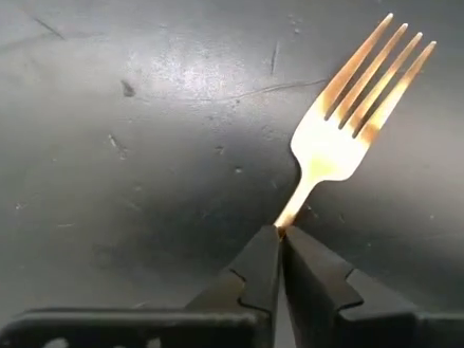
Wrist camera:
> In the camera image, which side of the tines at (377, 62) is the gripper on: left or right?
Left.
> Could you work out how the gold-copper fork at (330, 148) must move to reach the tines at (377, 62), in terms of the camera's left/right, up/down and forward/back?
Right 0.016m, up 0.029m and back 0.002m.
